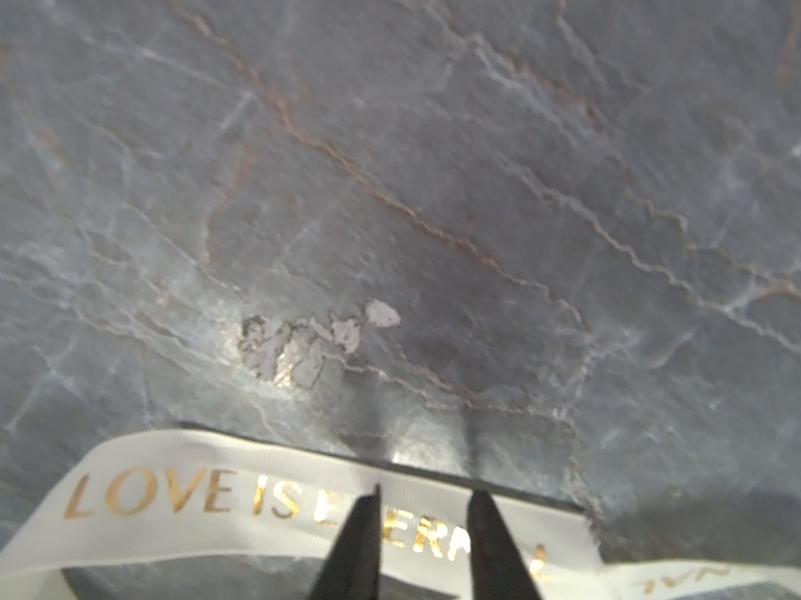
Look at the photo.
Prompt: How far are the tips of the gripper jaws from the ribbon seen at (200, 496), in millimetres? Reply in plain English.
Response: Estimated at 53 mm.

